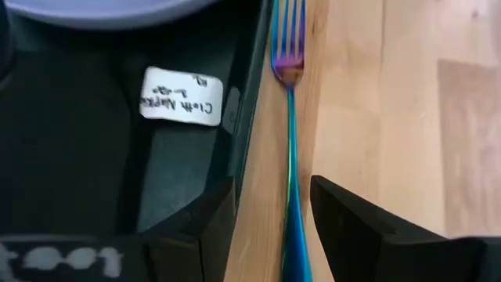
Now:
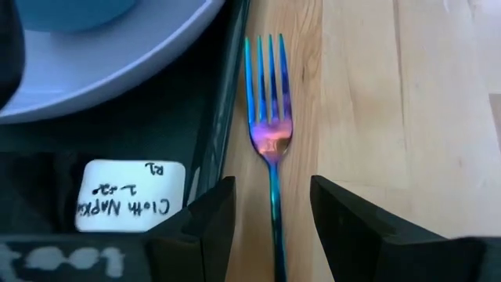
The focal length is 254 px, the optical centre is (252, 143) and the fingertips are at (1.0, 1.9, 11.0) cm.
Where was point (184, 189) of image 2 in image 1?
[222, 99]
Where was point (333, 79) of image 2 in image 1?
[335, 35]
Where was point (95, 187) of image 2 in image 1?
[154, 88]
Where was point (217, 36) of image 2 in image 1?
out of view
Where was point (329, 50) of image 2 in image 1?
[334, 12]
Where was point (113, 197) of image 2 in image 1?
[169, 97]
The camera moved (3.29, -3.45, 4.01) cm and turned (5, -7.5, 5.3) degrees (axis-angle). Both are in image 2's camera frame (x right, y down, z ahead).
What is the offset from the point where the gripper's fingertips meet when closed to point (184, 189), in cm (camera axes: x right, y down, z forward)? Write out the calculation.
Match in image 1: (222, 99)
Lens distortion: small
Corrected for the turn = (222, 99) rotated by (-5, 7.5, -5.3) degrees = (253, 123)
Parallax in x = 253 - 184 = 69 px
Pixels from centre = 253 - 252 = 1 px
Depth = (focal length · move right - pixels from centre · move ahead) / parallax = (254 · 3.29 - 1 · 4.01) / 69 = (835.66 - 4.01) / 69 = 831.65 / 69 = 12.1 cm
Right of the camera = (x - centre x) · depth / focal length = (184 - 252) · 12.1 / 254 = -3.2 cm
Down from the camera = (y - centre y) · depth / focal length = (189 - 143) · 12.1 / 254 = 2.2 cm
From the fingertips = (right, down, depth) - fingertips = (-3.2, 2.2, 12.1) - (1.0, 1.9, 11.0) = (-4.2, 0.3, 1.1) cm
Between the fingers? maybe
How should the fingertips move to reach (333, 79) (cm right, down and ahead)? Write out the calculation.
Match in image 1: (335, 35)
Lens distortion: small
Corrected for the turn = (335, 35) rotated by (-5, 7.5, -5.3) degrees = (360, 47)
Parallax in y = 47 - 79 = -32 px
Pixels from centre = 47 - 143 = -96 px
Depth = (focal length · move down - pixels from centre · move ahead) / parallax = (254 · (-3.45) - (-96) · 4.01) / (-32) = (-876.3 - (-384.96)) / (-32) = -491.34 / (-32) = 15.4 cm
Right of the camera = (x - centre x) · depth / focal length = (333 - 252) · 15.4 / 254 = 4.9 cm
Down from the camera = (y - centre y) · depth / focal length = (79 - 143) · 15.4 / 254 = -3.9 cm
From the fingertips = (right, down, depth) - fingertips = (4.9, -3.9, 15.4) - (1.0, 1.9, 11.0) = (3.9, -5.8, 4.4) cm
Between the fingers? no
